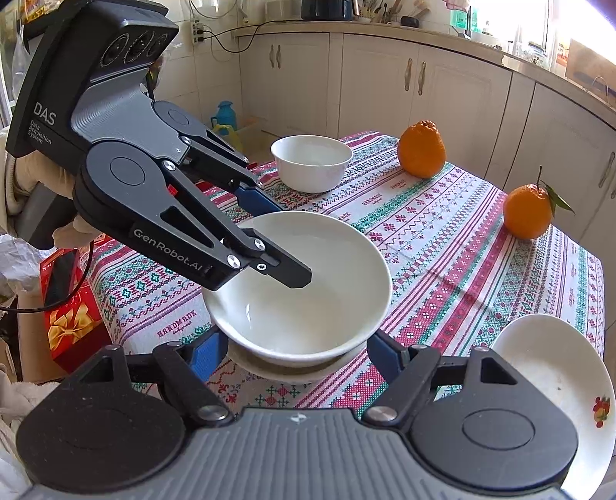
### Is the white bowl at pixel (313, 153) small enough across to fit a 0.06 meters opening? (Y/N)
N

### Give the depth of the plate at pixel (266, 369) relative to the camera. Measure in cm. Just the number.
13.1

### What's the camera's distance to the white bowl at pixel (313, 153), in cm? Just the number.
40.2

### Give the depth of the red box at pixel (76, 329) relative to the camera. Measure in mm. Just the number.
365

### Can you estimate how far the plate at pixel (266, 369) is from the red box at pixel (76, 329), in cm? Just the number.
43.2

